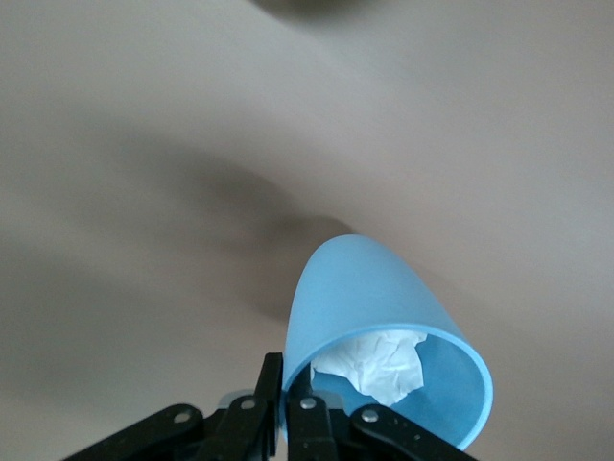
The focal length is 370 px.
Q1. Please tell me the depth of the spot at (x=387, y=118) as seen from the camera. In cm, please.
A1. Estimated at 24.3cm.

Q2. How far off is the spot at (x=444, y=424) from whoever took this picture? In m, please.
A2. I'd say 0.156m.

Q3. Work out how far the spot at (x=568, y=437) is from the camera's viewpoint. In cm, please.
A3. Somewhere near 35.7cm.

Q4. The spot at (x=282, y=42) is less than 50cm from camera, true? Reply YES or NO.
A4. YES

